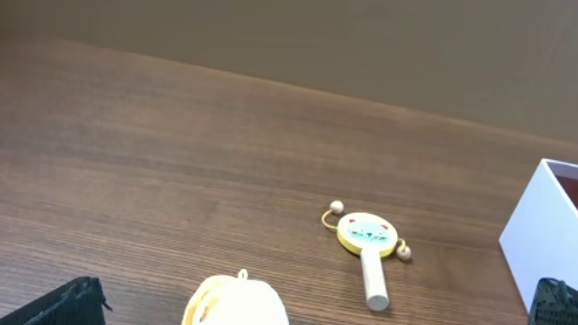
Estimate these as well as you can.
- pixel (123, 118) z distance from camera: 47.7 cm.
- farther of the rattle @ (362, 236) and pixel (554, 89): Pixel (554, 89).
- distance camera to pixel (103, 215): 35.2 cm.
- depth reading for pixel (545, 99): 58.0 cm.
